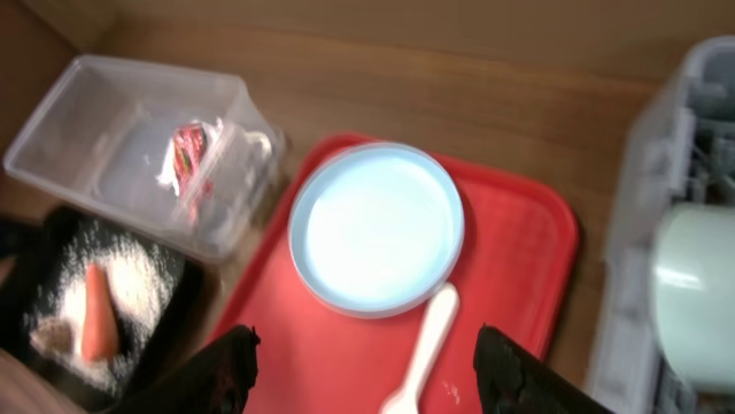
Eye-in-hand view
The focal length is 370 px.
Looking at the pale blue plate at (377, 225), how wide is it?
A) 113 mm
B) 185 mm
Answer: B) 185 mm
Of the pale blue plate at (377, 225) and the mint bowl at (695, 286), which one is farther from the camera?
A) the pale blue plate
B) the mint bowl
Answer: A) the pale blue plate
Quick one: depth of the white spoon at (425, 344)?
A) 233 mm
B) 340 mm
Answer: B) 340 mm
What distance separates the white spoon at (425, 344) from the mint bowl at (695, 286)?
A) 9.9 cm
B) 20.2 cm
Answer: B) 20.2 cm
